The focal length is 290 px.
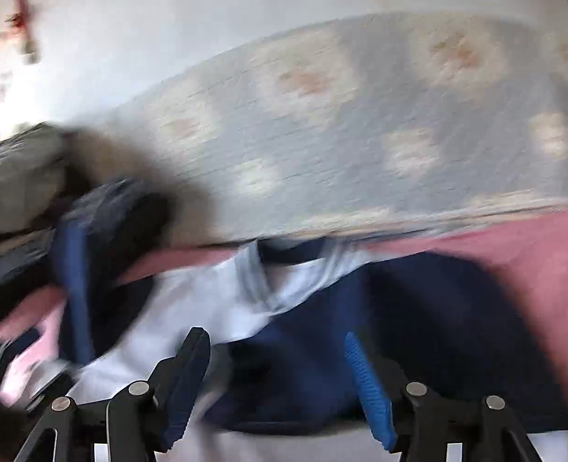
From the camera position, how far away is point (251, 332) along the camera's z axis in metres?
0.291

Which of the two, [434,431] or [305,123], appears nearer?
[434,431]

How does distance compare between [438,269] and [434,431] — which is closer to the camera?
[434,431]

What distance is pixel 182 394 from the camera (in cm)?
7.3

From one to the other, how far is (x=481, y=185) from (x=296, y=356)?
0.387 metres

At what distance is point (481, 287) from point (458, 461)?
0.171 m

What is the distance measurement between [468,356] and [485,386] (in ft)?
0.100

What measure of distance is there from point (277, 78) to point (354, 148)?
0.611ft

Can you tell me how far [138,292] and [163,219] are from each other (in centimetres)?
23.8

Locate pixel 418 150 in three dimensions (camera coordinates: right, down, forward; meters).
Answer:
(0.214, -0.133, 0.409)

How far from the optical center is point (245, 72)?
0.473m

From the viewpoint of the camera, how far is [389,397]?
0.228ft

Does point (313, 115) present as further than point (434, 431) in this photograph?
Yes

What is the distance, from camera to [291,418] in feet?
0.557

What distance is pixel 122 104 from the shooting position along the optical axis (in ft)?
1.899

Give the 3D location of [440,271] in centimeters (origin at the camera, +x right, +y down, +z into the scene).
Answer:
(15.9, 3.7, 25.4)

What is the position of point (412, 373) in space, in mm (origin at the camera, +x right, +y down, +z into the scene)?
(96, 102, 174)

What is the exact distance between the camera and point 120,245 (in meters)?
0.479

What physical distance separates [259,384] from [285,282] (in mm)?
157

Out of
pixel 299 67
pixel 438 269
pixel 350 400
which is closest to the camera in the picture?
pixel 350 400

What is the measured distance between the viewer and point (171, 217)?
1.908 ft

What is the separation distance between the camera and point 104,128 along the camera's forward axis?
0.618 metres

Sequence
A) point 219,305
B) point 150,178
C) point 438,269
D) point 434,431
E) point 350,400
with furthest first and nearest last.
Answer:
point 150,178 → point 219,305 → point 438,269 → point 350,400 → point 434,431
